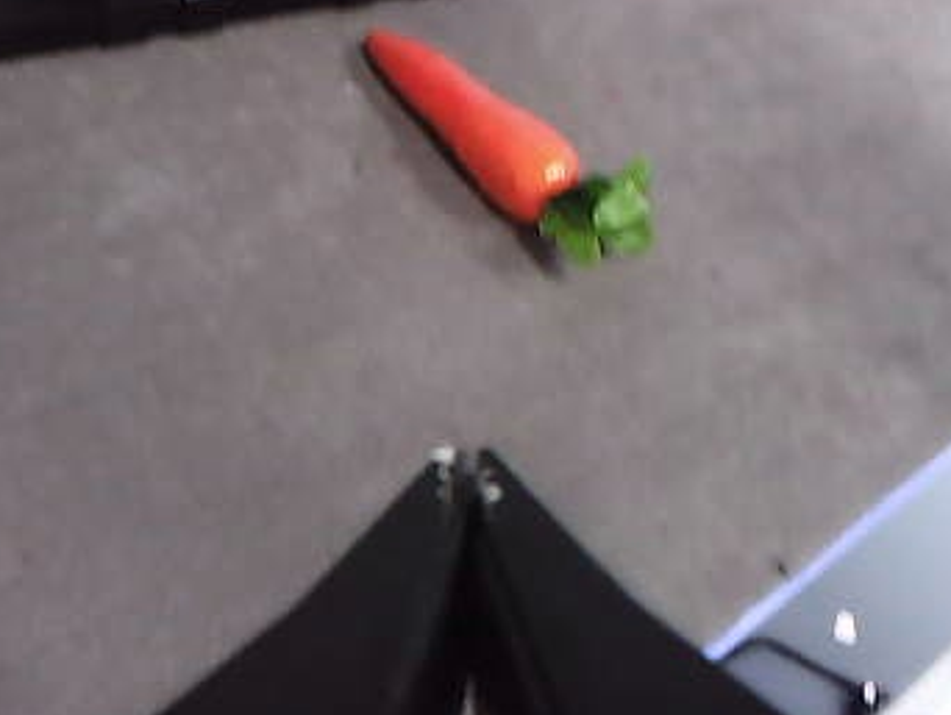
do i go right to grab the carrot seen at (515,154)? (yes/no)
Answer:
Yes
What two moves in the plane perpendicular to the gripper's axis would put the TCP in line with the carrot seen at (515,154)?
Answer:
Right 2.3cm and down 9.3cm
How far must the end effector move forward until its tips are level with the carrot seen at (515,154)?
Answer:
43.4cm
